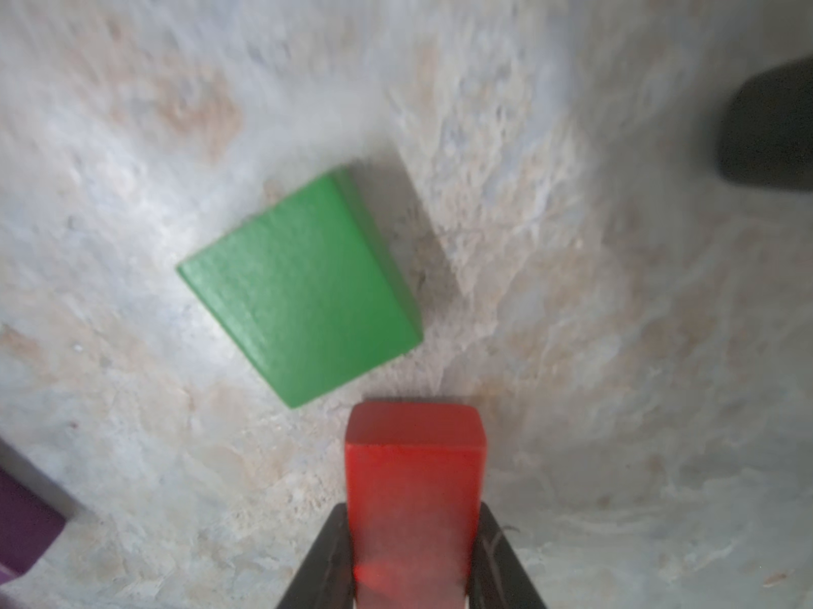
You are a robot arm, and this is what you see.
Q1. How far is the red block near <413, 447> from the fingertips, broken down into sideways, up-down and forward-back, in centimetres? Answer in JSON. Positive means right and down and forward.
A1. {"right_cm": 0.0, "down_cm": -3.3, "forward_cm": -1.0}

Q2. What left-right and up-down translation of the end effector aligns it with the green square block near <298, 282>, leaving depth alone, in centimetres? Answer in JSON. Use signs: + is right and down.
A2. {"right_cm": -1.9, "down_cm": -6.7}

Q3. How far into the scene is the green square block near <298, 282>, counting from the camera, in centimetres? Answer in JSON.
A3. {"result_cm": 5.7}

